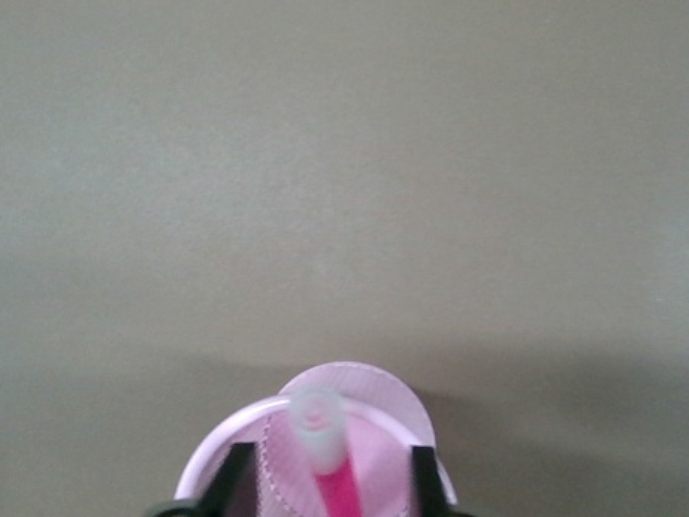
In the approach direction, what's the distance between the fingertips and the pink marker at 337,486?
46 mm
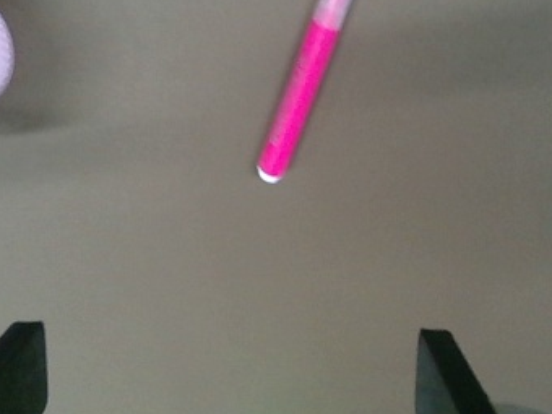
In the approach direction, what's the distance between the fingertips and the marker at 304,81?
182 mm
